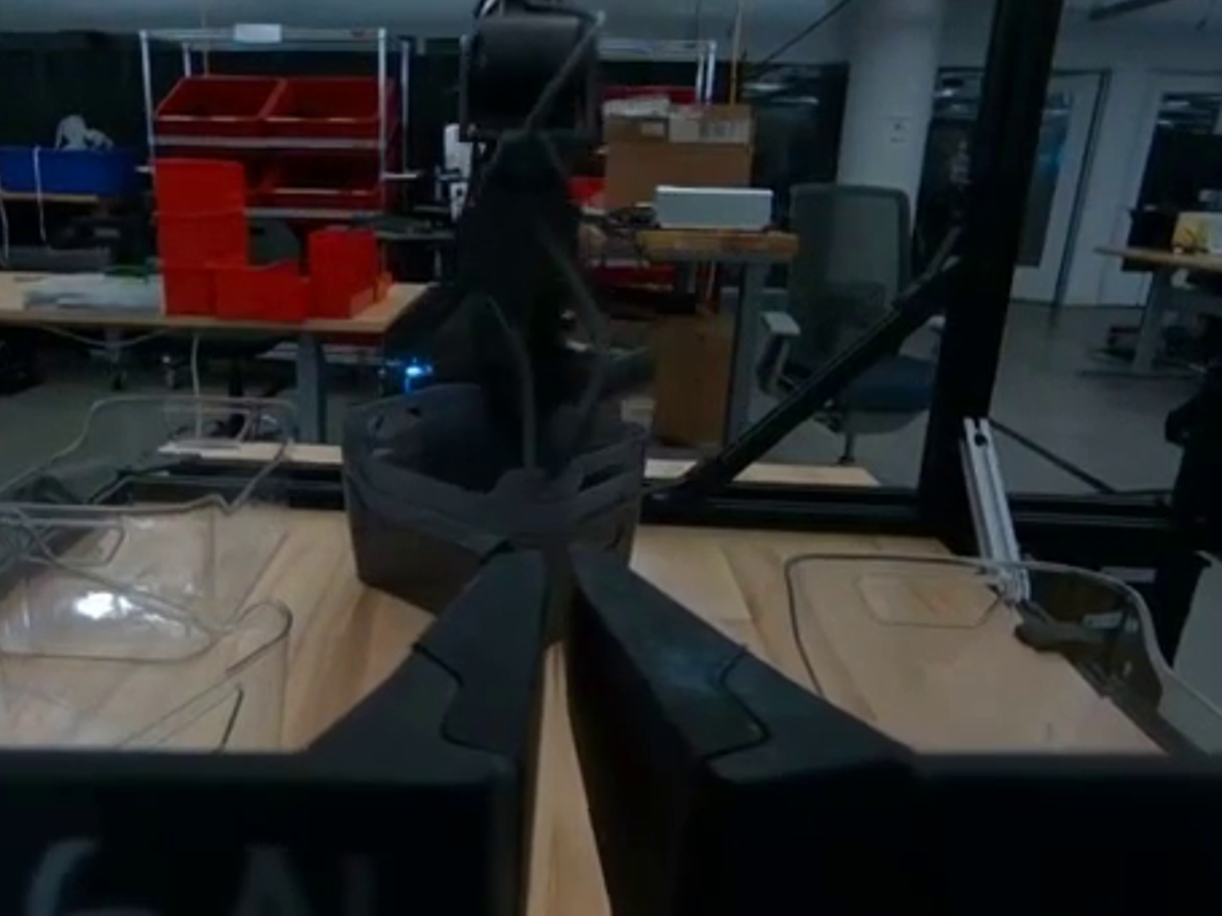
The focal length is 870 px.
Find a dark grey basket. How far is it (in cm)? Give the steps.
Pixel: (447, 509)
Edge pixels: (347, 498), (640, 498)
Span in the image = 640 - 347 = 293 px
Real span ≈ 20.1 cm
Depth = focal length · real span / span in the image = 870 · 20.1 / 293 = 59.7 cm
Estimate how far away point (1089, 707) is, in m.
0.519
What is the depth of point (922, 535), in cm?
76.6
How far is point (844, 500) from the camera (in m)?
0.802
